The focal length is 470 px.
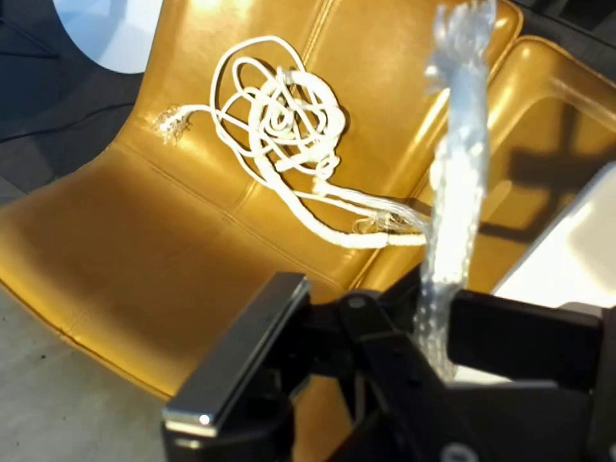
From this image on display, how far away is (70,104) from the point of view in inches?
67.81

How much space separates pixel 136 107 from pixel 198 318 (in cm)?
35.7

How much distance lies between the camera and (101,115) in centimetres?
167.9

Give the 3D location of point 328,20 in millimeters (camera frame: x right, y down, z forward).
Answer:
(27, -265, 590)

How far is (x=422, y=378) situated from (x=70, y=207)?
2.058 ft

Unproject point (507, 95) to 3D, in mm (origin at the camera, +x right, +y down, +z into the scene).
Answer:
(226, -153, 516)

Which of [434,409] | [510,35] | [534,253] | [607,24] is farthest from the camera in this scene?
[607,24]

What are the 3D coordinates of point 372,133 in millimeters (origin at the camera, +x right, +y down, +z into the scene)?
(83, -126, 598)

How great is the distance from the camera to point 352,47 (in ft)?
1.92

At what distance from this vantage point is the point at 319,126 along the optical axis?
0.62m

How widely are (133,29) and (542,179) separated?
1423 millimetres

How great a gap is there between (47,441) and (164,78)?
0.48m

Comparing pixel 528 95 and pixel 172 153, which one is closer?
pixel 528 95

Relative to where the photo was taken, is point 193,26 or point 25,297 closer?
point 25,297

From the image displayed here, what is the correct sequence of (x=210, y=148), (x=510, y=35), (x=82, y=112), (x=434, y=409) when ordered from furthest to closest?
(x=82, y=112) > (x=210, y=148) > (x=510, y=35) > (x=434, y=409)

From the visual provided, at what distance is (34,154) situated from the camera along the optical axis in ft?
6.03

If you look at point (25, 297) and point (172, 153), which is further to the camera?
point (172, 153)

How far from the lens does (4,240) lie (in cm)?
55.3

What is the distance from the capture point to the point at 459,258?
0.13 meters

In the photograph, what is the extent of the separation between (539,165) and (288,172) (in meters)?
0.33

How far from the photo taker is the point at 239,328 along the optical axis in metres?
0.11

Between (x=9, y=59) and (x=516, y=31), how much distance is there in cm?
186.5

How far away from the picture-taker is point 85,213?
0.63 meters
